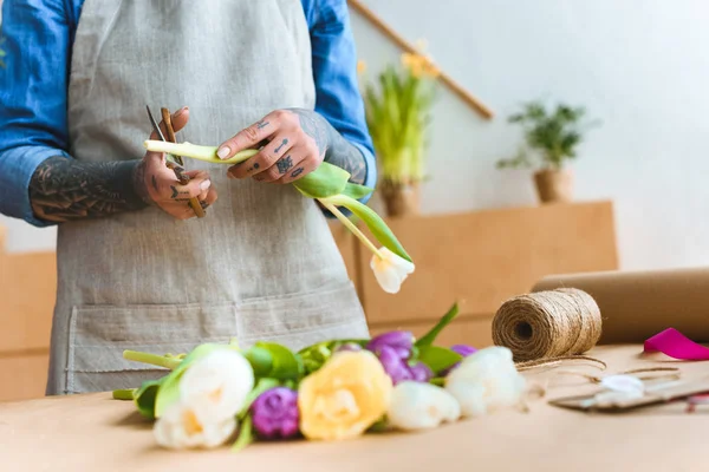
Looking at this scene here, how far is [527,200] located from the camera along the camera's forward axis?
300cm

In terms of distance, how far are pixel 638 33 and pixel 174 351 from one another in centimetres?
235

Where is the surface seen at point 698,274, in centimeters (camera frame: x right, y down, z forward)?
(43, 5, 102)

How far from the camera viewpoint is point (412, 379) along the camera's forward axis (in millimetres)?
569

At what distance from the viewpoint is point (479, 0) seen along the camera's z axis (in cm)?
306

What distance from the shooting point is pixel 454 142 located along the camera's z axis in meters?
3.08

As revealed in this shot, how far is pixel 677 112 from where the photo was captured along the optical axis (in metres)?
2.91

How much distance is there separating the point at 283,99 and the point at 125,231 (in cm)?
32

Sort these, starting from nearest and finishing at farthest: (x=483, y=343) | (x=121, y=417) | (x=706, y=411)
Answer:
(x=706, y=411) < (x=121, y=417) < (x=483, y=343)

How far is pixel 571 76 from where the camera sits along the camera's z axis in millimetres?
2994

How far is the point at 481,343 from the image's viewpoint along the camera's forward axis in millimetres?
2707

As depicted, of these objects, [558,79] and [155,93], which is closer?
[155,93]

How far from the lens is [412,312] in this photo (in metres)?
2.79

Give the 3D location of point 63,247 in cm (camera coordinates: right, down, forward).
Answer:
(-46, 2, 129)

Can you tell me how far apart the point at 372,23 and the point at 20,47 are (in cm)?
209

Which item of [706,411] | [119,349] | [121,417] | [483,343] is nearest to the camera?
[706,411]

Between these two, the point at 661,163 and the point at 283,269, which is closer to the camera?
the point at 283,269

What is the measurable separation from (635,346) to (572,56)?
2203 mm

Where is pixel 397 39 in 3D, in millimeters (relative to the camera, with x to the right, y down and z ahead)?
(165, -753, 3121)

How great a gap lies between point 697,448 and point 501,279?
90.5 inches

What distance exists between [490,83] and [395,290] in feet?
7.73

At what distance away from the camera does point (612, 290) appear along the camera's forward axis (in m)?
1.05

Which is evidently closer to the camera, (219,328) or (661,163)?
(219,328)
